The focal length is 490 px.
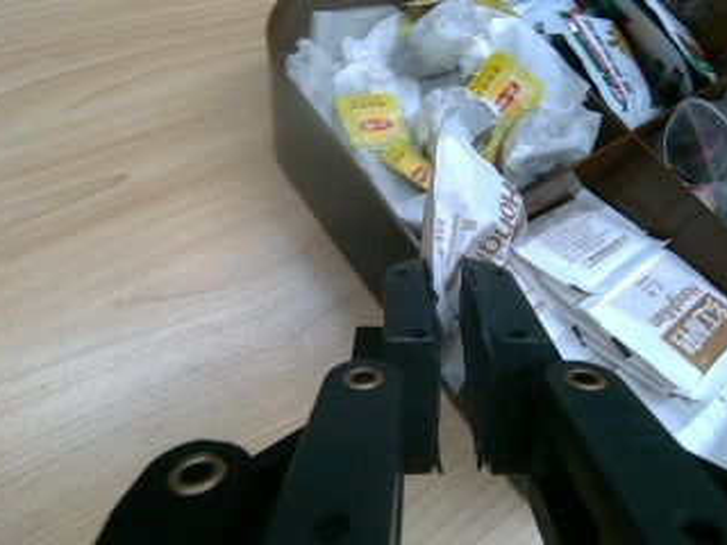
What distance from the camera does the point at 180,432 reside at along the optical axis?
185mm

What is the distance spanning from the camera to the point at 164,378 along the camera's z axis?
0.632ft

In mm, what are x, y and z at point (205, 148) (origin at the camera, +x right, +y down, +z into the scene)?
(-75, -59, 240)

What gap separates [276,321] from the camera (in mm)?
208

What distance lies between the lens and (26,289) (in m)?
0.20

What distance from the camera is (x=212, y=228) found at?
0.729ft

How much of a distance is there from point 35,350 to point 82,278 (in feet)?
0.10

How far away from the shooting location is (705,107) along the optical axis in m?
0.22

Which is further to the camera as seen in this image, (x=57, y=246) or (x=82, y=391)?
(x=57, y=246)

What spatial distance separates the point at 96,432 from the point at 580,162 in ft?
0.72

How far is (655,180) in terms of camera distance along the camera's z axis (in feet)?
0.70

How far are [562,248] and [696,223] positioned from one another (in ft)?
0.20

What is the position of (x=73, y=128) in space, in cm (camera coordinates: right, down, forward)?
(-13.3, -6.7, 23.5)

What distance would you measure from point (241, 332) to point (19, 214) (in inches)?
4.18

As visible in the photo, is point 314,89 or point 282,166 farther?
point 282,166

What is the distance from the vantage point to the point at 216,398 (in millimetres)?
192

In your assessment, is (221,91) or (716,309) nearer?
(716,309)
